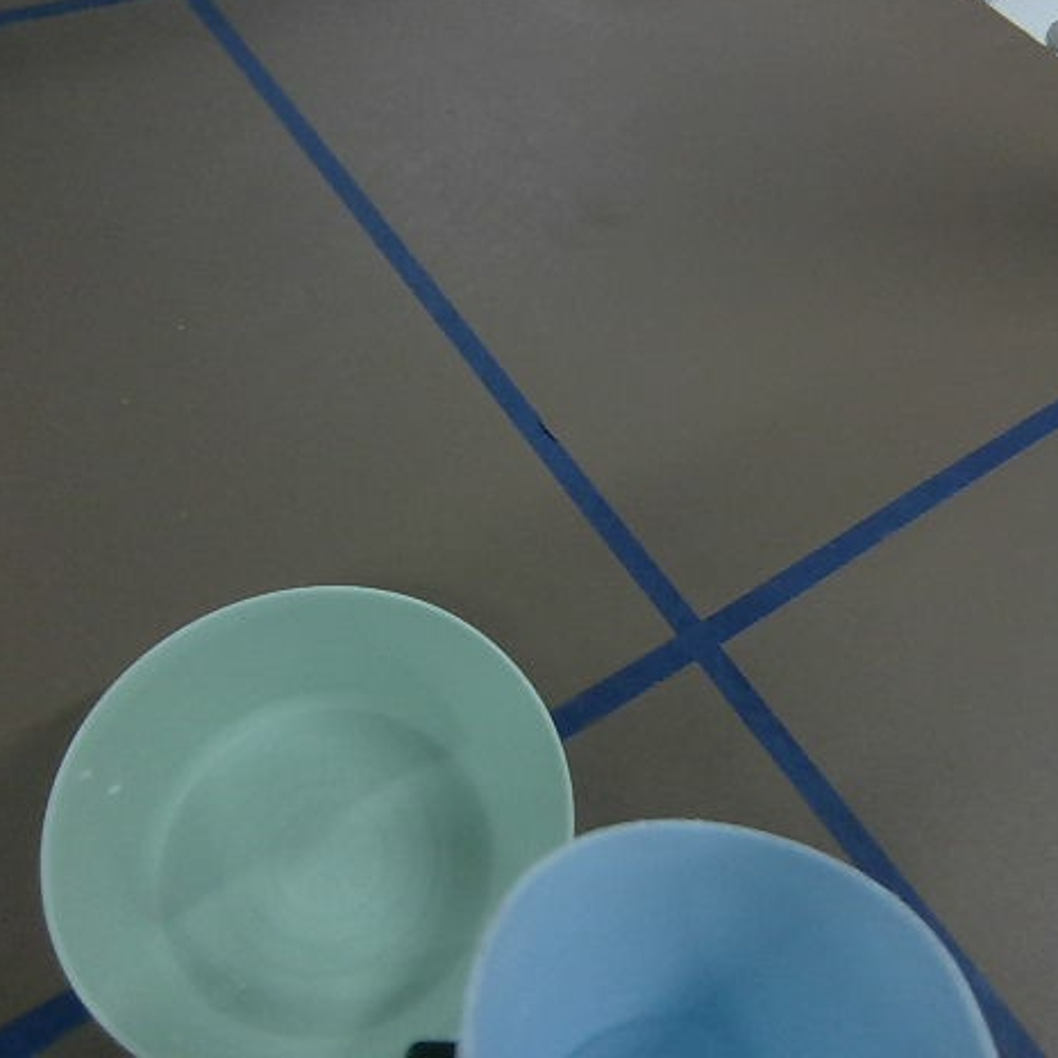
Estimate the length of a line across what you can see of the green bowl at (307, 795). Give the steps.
Actual size ~ 12.1 cm
Opposite edges: (44, 823), (571, 823)
Size in the image = 571 - 44 = 527 px
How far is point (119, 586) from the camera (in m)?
0.32
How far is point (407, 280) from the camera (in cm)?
40.8
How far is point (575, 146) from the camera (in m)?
0.47
